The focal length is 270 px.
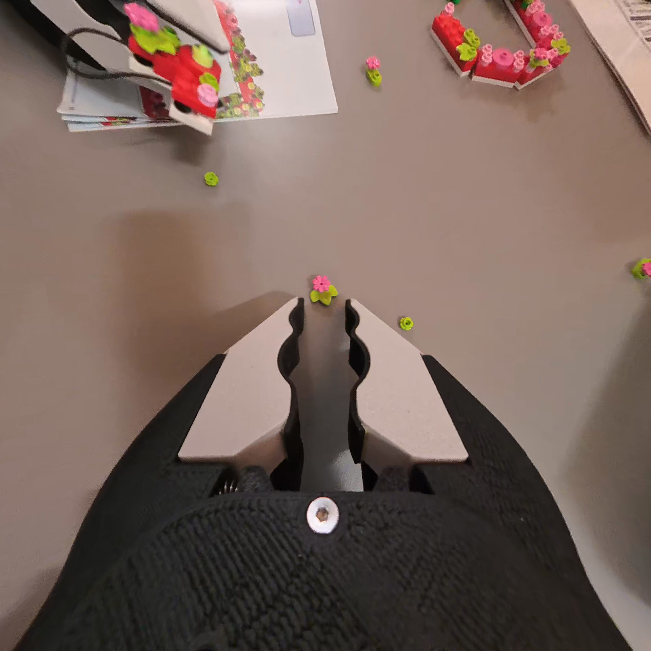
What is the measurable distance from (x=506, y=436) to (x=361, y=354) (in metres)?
0.048

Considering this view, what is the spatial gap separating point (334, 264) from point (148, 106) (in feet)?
0.521

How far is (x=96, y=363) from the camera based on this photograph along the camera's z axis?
14.0 cm

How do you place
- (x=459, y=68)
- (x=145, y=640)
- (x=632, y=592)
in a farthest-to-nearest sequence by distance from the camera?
(x=459, y=68)
(x=632, y=592)
(x=145, y=640)

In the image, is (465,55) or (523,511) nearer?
(523,511)

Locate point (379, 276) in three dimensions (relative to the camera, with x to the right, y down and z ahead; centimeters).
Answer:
(3.3, -3.0, 16.6)

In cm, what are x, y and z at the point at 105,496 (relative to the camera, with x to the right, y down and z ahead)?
(-4.6, 3.5, 5.6)

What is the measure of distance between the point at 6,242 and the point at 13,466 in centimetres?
11.7

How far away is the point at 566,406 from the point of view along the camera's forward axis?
157 millimetres

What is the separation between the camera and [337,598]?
4.1 centimetres

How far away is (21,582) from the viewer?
0.386ft

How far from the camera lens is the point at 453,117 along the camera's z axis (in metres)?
0.199

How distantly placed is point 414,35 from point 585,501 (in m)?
0.335

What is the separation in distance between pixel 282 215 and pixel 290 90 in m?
0.099

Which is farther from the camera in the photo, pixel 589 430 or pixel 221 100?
pixel 221 100

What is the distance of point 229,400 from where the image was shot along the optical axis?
0.078 metres

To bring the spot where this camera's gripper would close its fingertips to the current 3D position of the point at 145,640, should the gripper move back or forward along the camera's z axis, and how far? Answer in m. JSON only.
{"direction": "back", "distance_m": 0.116}

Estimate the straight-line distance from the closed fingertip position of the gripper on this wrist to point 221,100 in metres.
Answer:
0.157

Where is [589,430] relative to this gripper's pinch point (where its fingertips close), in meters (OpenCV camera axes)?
(0.151, 0.073, 0.002)

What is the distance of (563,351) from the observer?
165 millimetres

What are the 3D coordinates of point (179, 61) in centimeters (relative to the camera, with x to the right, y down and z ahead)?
(-5.8, -10.5, 10.9)

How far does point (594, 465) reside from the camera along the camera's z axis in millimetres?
151

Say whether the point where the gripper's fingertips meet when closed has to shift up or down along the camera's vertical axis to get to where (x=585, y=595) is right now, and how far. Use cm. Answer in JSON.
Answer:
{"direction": "down", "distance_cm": 5.7}

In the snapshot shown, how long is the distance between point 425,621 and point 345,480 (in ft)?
0.349

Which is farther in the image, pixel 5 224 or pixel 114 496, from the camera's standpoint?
pixel 5 224

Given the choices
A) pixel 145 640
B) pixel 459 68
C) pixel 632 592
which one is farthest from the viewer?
pixel 459 68

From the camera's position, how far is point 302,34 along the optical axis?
200 mm
